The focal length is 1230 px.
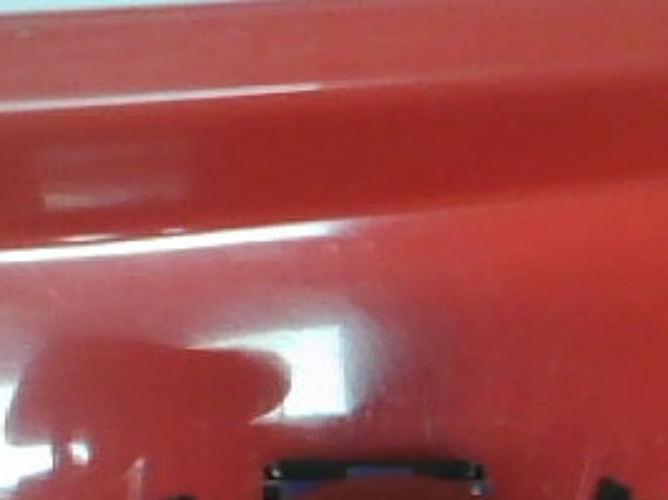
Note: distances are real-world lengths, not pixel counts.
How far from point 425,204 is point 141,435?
5.4cm

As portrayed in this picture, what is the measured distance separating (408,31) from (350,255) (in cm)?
3.9

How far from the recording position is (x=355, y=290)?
185 millimetres

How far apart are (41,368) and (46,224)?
2.1cm

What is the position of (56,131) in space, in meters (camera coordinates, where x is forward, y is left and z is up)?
(0.158, 0.035, 0.015)

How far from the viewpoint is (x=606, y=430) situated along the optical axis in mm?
189

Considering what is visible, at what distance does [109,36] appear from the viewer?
0.157 m

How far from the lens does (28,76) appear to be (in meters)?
0.155

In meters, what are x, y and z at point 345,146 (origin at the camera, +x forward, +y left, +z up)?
(0.170, -0.002, 0.014)

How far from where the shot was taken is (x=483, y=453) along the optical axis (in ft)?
0.609

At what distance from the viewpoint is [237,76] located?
0.158 meters

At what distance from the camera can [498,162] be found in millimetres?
179

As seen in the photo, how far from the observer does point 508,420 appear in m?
0.187

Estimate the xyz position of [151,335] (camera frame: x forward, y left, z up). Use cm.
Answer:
(18.0, 2.6, -1.2)

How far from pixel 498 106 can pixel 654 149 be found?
31mm

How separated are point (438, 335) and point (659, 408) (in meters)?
0.037

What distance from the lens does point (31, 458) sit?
6.93 inches

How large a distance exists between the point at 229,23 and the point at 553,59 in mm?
43
